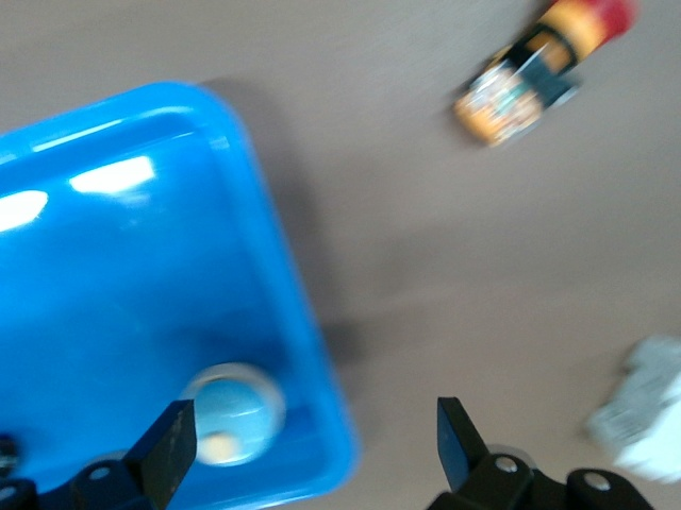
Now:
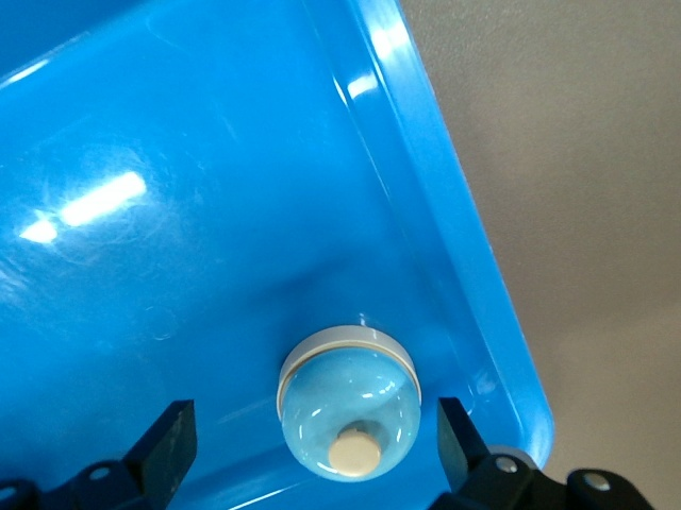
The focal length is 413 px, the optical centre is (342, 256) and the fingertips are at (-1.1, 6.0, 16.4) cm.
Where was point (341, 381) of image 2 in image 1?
[222, 401]
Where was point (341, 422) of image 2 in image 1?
[216, 427]
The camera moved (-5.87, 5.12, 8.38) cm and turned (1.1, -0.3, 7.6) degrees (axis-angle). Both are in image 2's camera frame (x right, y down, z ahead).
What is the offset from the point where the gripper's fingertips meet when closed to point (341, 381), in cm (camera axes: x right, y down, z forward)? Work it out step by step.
In image 1: (222, 401)
Lens distortion: small
With the camera's turn undone = (222, 401) rotated by (-1.1, 0.3, -7.6) degrees = (244, 424)
Disparity in x = 244 - 341 = -97 px
Pixels from centre = 244 - 342 = -98 px
Depth = (focal length · move right - pixels from centre · move ahead) / disparity = (413 · (-5.87) - (-98) · 8.38) / (-97) = (-2424.31 - (-821.24)) / (-97) = -1603.07 / (-97) = 16.5 cm
Right of the camera = (x - centre x) · depth / focal length = (341 - 342) · 16.5 / 413 = 0.0 cm
Down from the camera = (y - centre y) · depth / focal length = (381 - 256) · 16.5 / 413 = 5.0 cm
Offset = (right, down, depth) - fingertips = (0.0, 5.0, 16.5) - (-1.1, 6.0, 16.4) = (1.1, -1.0, 0.1) cm
Between the fingers? yes
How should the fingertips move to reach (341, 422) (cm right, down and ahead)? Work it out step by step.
In image 1: (216, 427)
Lens distortion: small
With the camera's turn undone = (216, 427) rotated by (-1.1, 0.3, -7.6) degrees = (242, 451)
Disparity in x = 242 - 341 = -99 px
Pixels from centre = 242 - 342 = -100 px
Depth = (focal length · move right - pixels from centre · move ahead) / disparity = (413 · (-5.87) - (-100) · 8.38) / (-99) = (-2424.31 - (-838)) / (-99) = -1586.31 / (-99) = 16.0 cm
Right of the camera = (x - centre x) · depth / focal length = (341 - 342) · 16.0 / 413 = 0.0 cm
Down from the camera = (y - centre y) · depth / focal length = (422 - 256) · 16.0 / 413 = 6.4 cm
Offset = (right, down, depth) - fingertips = (0.0, 6.4, 16.0) - (-1.1, 6.0, 16.4) = (1.1, 0.4, -0.4) cm
Between the fingers? yes
